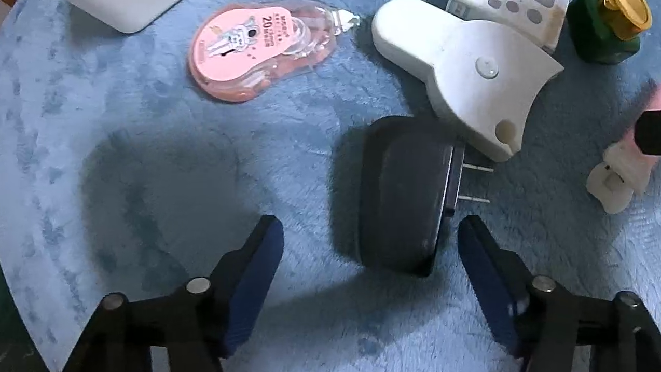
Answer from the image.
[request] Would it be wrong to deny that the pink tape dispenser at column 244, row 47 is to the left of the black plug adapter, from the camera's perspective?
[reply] Yes
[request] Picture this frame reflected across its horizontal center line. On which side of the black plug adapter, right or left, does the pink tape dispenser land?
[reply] Left
